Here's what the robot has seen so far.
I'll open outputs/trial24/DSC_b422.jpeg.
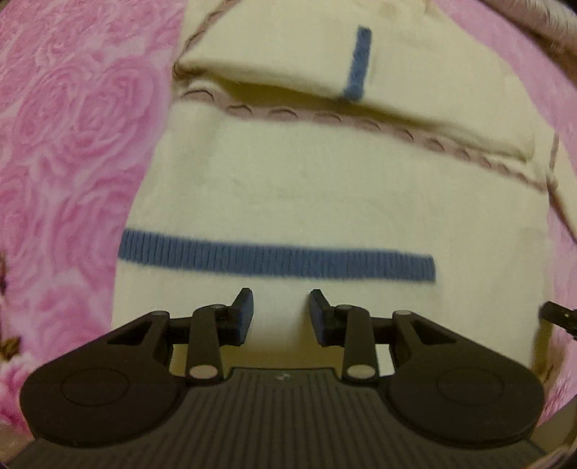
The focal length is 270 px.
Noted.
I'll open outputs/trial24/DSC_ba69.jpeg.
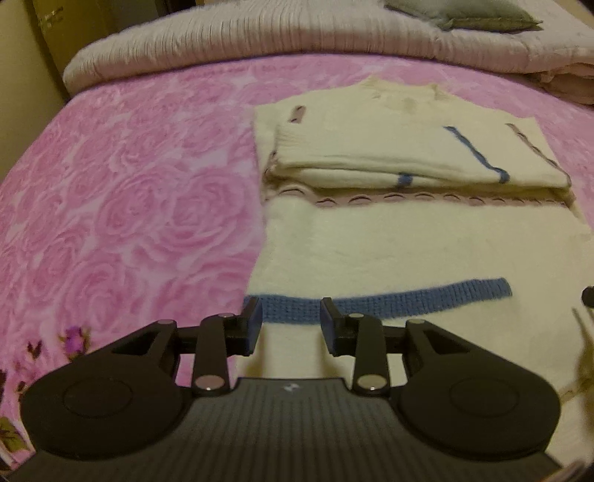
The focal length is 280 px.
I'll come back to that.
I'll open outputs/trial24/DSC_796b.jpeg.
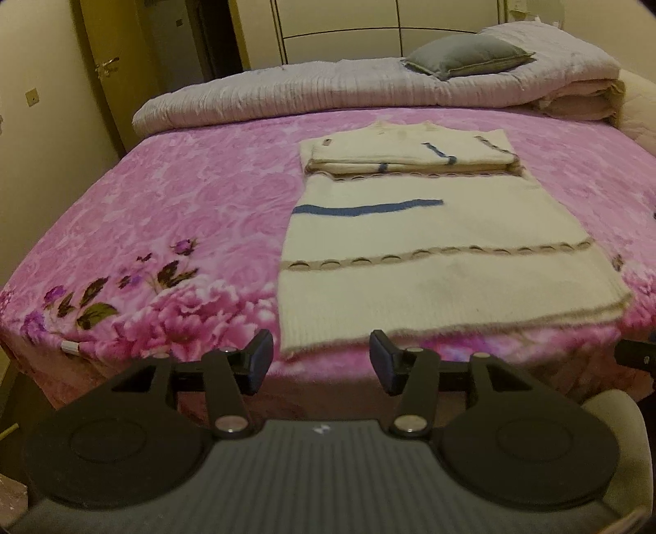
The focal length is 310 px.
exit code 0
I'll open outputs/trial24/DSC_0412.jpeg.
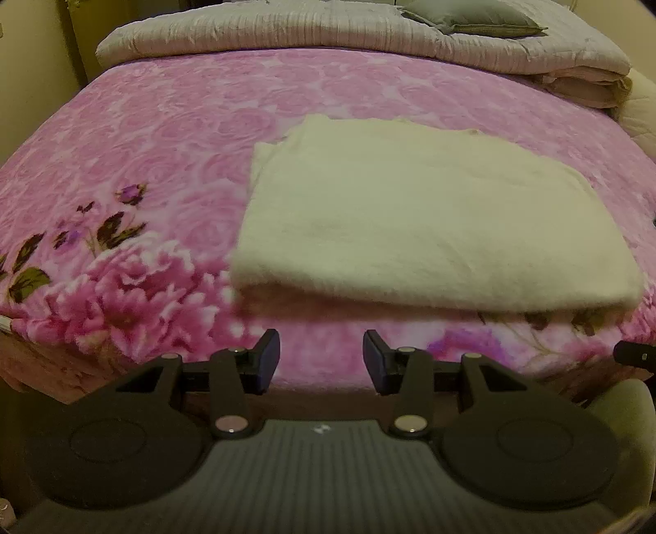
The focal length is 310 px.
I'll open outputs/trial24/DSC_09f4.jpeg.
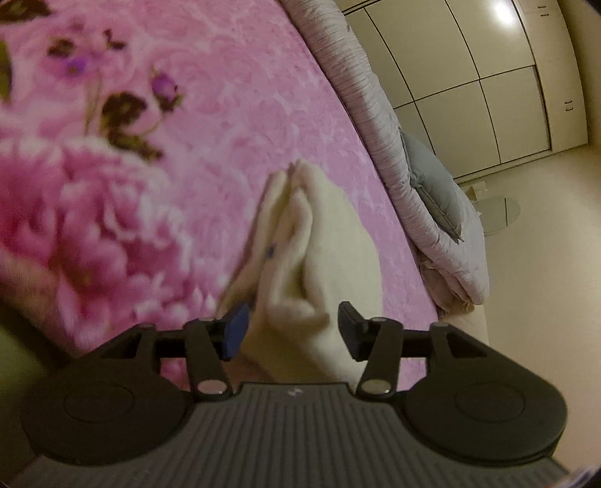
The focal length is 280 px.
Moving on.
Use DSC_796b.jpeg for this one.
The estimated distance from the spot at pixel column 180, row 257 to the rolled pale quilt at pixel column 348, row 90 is 730 mm.
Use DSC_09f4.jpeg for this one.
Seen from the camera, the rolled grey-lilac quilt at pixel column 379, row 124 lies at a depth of 805 mm.
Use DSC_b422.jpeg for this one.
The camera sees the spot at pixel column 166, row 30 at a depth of 216 mm.
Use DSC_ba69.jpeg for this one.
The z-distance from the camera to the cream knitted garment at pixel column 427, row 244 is 224 mm.
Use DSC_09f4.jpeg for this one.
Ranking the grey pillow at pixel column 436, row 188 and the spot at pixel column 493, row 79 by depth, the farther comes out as the spot at pixel column 493, row 79.
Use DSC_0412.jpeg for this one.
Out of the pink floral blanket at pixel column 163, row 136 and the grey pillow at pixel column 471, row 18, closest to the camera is the pink floral blanket.
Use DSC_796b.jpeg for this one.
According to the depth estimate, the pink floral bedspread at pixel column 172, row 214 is 542 mm from the camera.
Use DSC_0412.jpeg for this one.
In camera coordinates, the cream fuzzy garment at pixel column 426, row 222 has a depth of 249 mm.
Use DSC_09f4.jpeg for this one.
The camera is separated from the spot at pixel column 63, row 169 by 120 mm.
